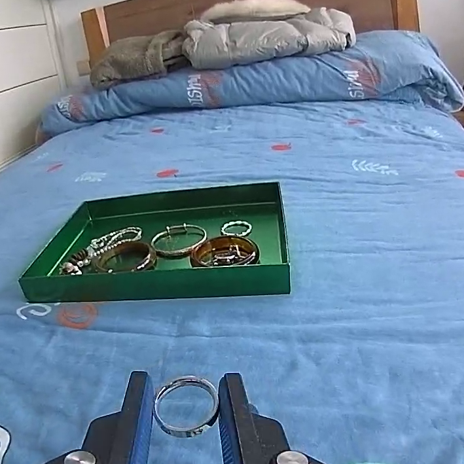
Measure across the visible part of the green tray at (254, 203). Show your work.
Real size ≈ 30.9 cm
Edge pixels: (42, 251), (285, 237)
Apparent size = √((285 - 42)² + (251 - 237)²) = 243 px
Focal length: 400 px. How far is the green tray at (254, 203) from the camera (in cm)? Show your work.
Depth = focal length × real size / apparent size = 400 × 30.9 / 243 = 50.9 cm
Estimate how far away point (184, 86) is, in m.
1.285
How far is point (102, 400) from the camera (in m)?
0.313
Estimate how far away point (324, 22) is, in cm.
115.4
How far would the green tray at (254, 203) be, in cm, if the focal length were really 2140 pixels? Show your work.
Depth = focal length × real size / apparent size = 2140 × 30.9 / 243 = 272.1 cm
